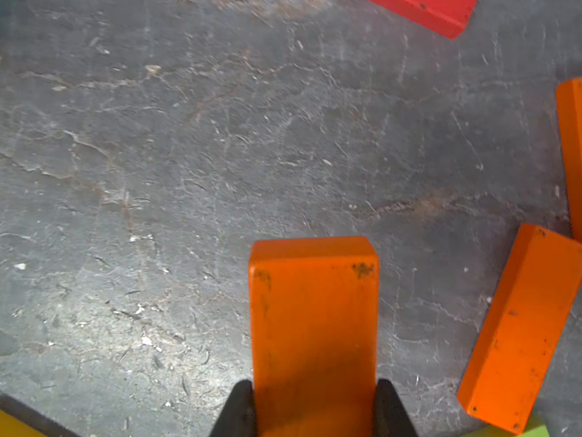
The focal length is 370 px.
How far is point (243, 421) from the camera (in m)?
0.079
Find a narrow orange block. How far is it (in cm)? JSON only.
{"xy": [312, 279], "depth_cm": 8.1}
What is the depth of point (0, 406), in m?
0.185
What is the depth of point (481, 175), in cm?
18.8
